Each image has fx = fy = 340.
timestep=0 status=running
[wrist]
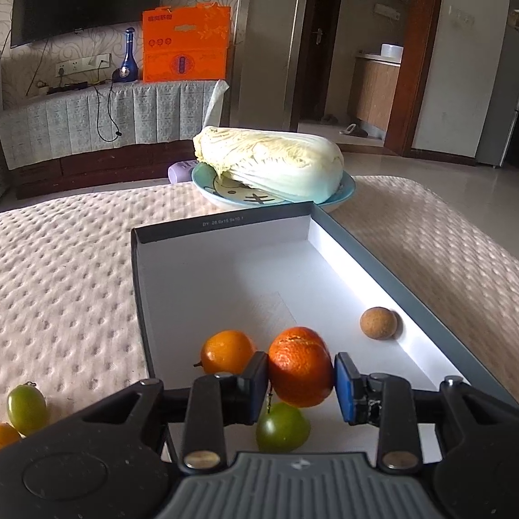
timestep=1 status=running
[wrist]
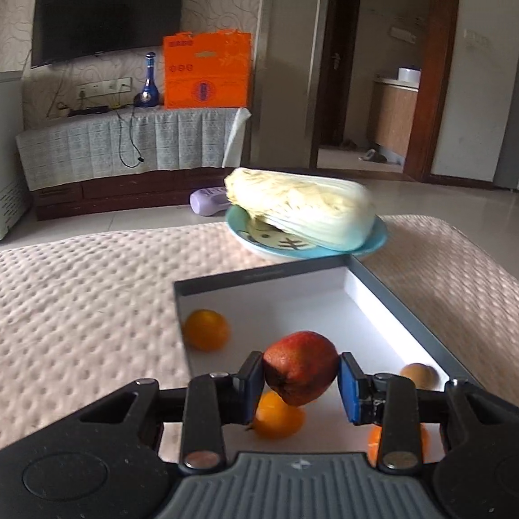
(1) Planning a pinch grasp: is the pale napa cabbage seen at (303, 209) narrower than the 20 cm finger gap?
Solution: Yes.
